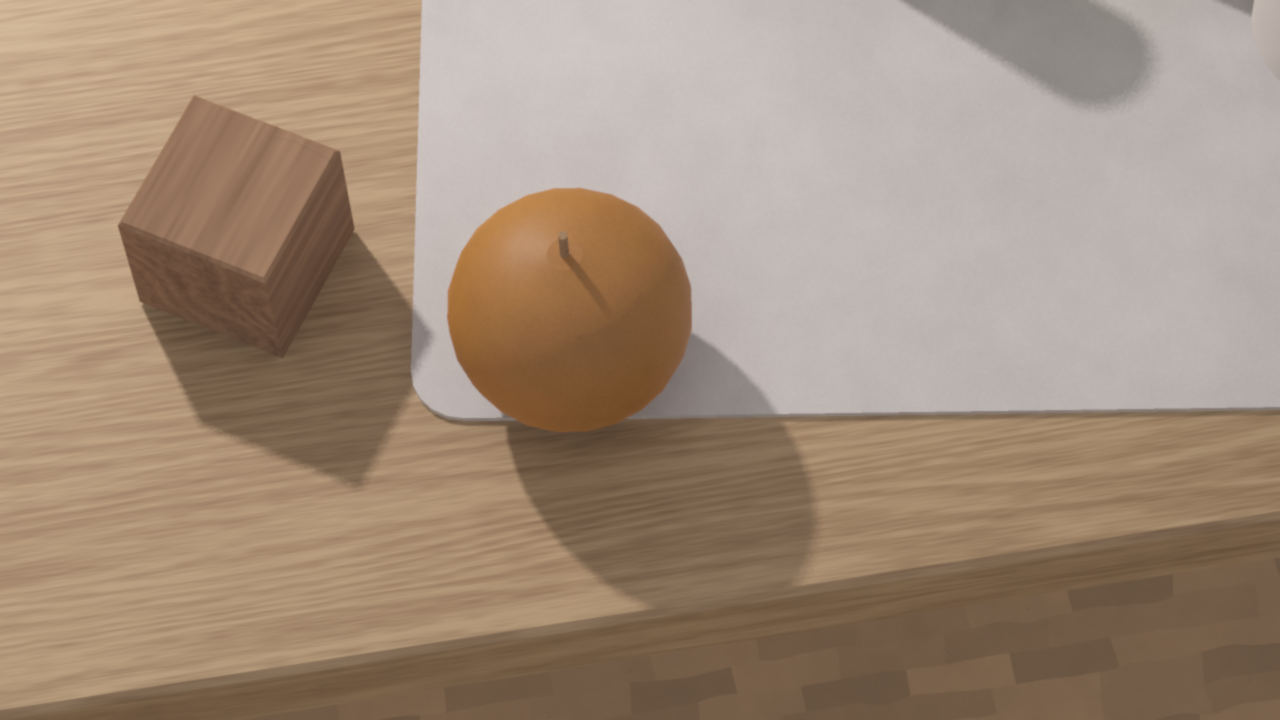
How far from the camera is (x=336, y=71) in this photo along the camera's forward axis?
46.93 inches

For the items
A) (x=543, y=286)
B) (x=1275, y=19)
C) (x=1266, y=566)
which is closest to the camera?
(x=543, y=286)

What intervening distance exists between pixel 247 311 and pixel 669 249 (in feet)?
0.39

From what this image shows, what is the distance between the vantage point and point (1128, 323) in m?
1.14

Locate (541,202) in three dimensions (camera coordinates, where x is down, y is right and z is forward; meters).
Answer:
(-0.042, -0.026, 1.103)

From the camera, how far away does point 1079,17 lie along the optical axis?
119.0 cm

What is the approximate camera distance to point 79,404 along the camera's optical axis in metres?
1.14

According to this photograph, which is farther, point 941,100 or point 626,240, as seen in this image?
point 941,100

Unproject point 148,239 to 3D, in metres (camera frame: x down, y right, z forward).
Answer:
(-0.033, -0.133, 1.118)

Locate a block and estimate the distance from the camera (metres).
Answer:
(237, 226), 1.117 metres

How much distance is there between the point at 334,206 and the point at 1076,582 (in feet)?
0.75

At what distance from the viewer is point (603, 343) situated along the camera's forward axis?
1086mm

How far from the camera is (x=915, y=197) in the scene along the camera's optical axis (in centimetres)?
116.4

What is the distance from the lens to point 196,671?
1.10 metres

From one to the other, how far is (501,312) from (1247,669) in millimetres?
764

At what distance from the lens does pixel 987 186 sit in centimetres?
116.5

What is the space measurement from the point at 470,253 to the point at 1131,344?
18.6cm
